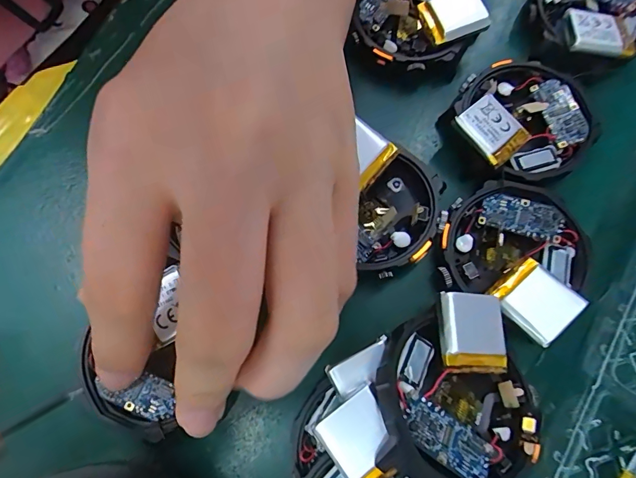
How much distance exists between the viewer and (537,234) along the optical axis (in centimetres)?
13.5

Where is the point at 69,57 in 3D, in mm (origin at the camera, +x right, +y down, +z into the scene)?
(-105, -77, 164)

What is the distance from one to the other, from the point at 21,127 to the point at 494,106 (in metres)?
0.18

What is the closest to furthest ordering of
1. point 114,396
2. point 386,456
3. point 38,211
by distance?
1. point 386,456
2. point 114,396
3. point 38,211

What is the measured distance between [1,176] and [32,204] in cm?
1.7

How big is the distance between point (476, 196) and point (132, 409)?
0.13m

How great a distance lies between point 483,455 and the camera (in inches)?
4.13

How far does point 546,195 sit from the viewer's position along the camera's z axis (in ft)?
0.44

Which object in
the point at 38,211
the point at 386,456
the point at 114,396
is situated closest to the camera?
the point at 386,456

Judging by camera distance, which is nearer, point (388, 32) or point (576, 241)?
point (576, 241)

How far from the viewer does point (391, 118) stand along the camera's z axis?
6.31 inches

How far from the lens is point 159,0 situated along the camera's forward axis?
6.71 inches

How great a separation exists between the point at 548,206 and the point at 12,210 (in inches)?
7.80

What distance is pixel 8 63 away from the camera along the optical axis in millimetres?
266

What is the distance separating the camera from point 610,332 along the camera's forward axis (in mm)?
127

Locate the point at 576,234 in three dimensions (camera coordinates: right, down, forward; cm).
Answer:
(8.7, -0.1, 13.1)

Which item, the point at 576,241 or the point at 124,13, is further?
the point at 124,13

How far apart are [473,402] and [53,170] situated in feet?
0.56

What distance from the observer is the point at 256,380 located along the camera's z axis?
9.6 centimetres

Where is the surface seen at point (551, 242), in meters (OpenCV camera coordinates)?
(0.081, 0.001, 0.134)

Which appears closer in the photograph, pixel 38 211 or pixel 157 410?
pixel 157 410

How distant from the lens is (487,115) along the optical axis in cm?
13.8

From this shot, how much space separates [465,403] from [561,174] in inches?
3.43
